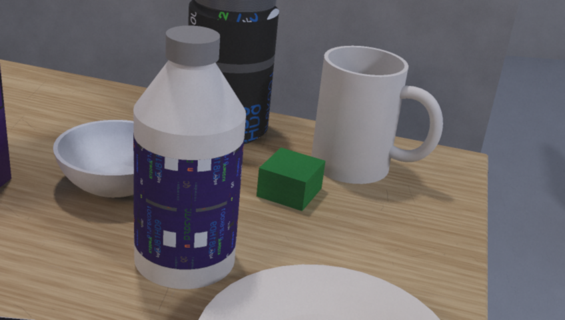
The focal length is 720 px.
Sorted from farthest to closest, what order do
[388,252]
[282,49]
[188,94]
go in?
[282,49], [388,252], [188,94]

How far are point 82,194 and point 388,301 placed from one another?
239mm

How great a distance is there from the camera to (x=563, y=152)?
2789 millimetres

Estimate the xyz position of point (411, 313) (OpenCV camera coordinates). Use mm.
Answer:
(76, 90, 421)

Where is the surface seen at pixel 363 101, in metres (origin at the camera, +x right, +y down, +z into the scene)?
(0.061, -0.045, 0.543)

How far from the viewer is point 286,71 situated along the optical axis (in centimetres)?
85.4

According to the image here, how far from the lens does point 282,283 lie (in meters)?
0.44

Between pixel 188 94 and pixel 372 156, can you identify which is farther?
pixel 372 156

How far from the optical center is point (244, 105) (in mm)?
593

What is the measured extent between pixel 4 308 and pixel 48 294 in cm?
2.6

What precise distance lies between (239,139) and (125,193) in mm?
132

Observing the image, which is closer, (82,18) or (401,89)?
(401,89)

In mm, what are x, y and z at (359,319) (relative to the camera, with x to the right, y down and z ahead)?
(46, 94, 426)

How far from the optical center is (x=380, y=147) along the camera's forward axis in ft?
1.86

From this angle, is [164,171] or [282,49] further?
[282,49]

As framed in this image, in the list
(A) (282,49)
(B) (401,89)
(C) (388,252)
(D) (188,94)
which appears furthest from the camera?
(A) (282,49)

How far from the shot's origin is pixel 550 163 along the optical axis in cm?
269.7

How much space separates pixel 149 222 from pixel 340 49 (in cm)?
23.8

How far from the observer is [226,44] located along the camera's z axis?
0.56 m

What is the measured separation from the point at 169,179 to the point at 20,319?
111 millimetres

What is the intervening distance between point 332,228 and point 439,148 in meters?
0.18

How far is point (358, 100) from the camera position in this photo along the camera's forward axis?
544 millimetres

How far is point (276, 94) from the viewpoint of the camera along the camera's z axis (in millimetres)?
870
